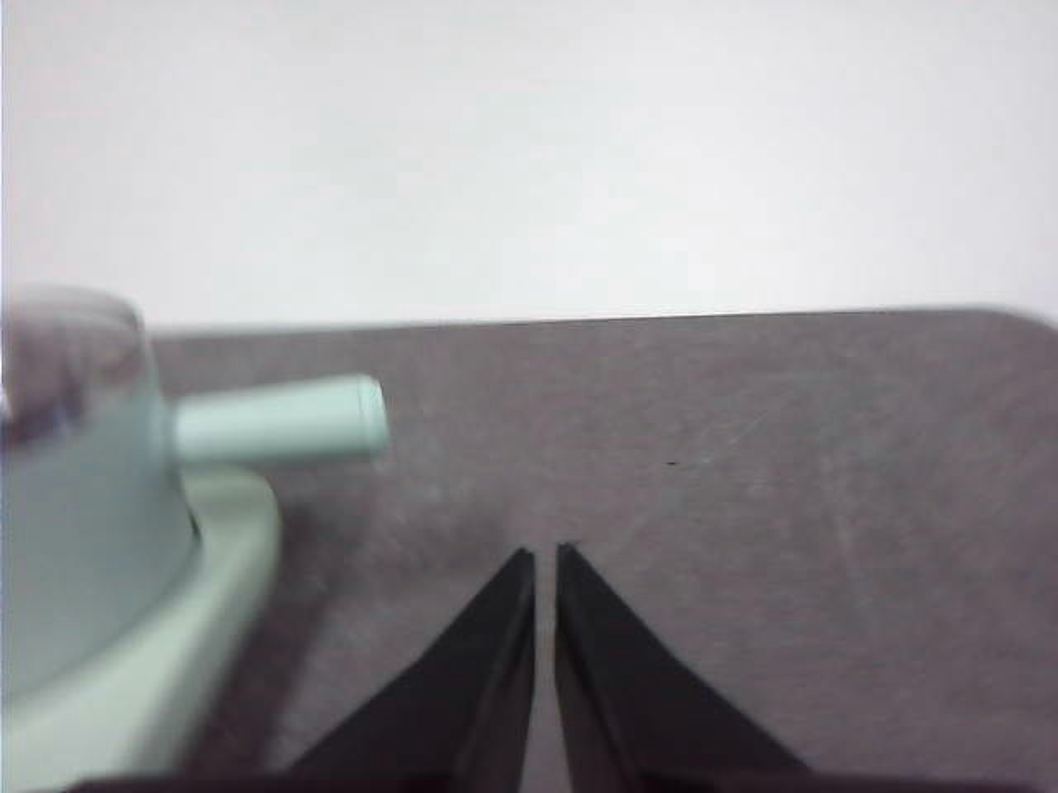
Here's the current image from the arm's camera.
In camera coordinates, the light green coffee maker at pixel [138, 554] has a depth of 268 mm.
